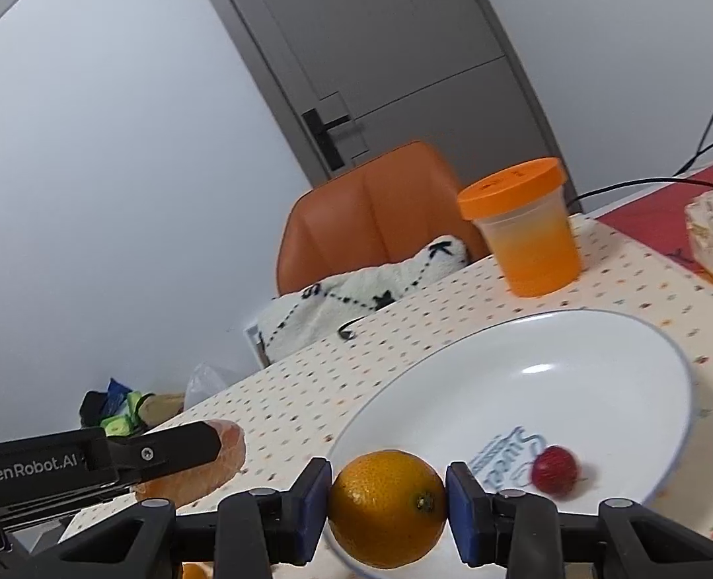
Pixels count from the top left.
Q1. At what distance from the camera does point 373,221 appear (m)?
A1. approximately 1.06 m

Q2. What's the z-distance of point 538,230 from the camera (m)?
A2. approximately 0.41 m

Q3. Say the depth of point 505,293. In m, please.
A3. approximately 0.47 m

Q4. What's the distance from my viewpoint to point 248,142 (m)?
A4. approximately 1.72 m

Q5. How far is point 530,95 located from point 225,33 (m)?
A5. approximately 1.14 m

